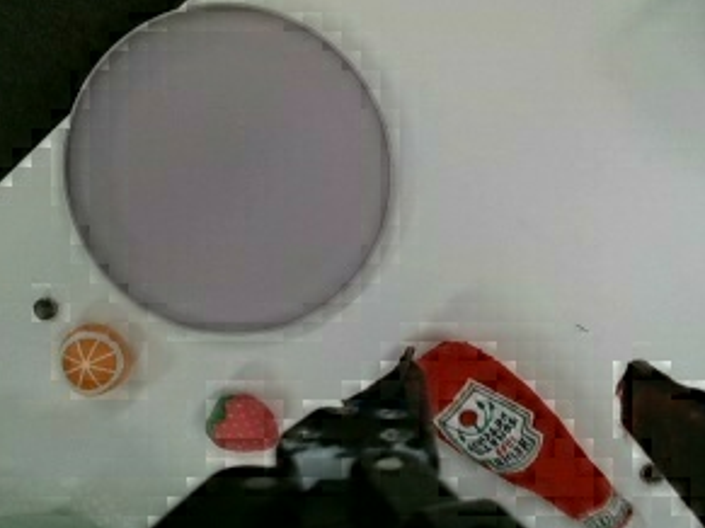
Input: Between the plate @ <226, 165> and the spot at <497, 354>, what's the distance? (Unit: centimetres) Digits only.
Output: 25
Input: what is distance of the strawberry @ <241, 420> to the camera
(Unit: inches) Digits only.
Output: 23
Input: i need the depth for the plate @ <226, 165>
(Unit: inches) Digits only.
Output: 21
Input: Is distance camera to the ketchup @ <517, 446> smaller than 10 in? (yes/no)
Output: no
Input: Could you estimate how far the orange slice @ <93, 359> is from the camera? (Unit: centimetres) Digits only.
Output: 58
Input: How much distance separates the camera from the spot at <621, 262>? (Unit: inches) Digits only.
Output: 23
